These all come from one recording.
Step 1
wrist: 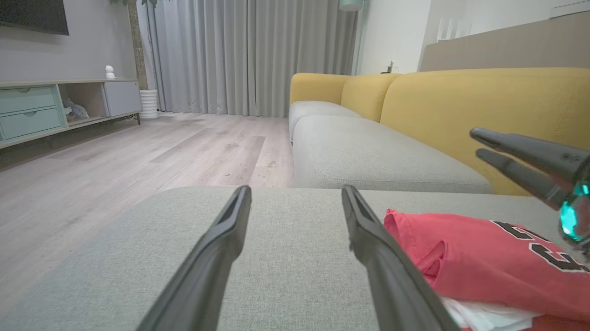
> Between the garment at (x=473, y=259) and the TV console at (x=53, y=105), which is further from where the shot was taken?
the TV console
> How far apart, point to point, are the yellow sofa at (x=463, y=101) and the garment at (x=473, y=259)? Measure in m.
0.884 m
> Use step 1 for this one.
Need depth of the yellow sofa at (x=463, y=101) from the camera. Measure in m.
0.859 m
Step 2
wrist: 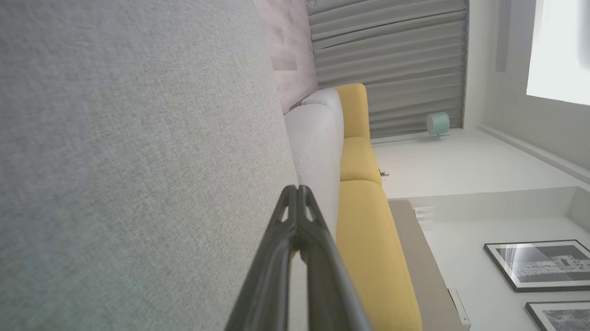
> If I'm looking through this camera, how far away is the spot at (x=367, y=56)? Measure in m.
3.297 m
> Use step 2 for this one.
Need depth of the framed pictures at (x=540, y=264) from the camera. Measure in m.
1.322 m
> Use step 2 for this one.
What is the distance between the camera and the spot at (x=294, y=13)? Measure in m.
2.356 m
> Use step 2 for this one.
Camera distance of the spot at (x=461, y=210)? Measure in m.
1.840 m
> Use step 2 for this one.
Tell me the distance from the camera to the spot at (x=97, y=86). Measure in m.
0.115 m
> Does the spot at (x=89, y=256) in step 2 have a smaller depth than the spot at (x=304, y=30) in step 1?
yes
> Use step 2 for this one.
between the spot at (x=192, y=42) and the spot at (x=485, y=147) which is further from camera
the spot at (x=485, y=147)
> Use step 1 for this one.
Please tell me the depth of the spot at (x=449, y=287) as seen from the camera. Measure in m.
0.192 m
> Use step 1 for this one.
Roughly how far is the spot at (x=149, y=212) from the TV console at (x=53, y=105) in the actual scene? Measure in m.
1.941 m
